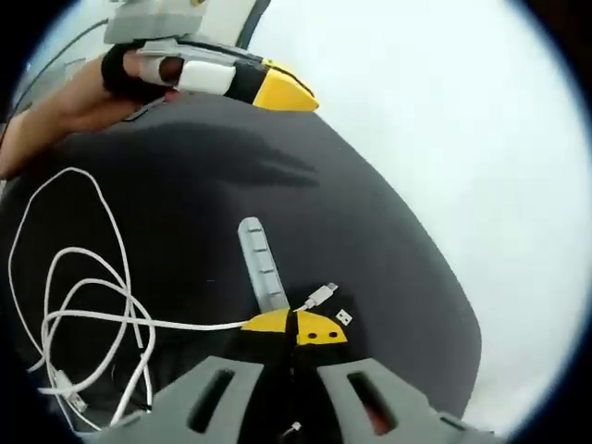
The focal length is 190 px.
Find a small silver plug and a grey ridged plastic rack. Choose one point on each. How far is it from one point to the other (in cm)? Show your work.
Small silver plug: at (322, 295), depth ≈ 13.3 cm
Grey ridged plastic rack: at (261, 271), depth ≈ 12.9 cm
Gap in the image plane ≈ 4.7 cm
Depth gap = 13.3 - 12.9 = 0.4 cm
Total distance = sqrt(gap in the image plane^2 + depth gap^2) = sqrt(4.7^2 + 0.4^2) = 4.7 cm
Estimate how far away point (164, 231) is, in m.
0.119
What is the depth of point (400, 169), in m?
0.312
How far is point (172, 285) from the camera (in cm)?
10.3
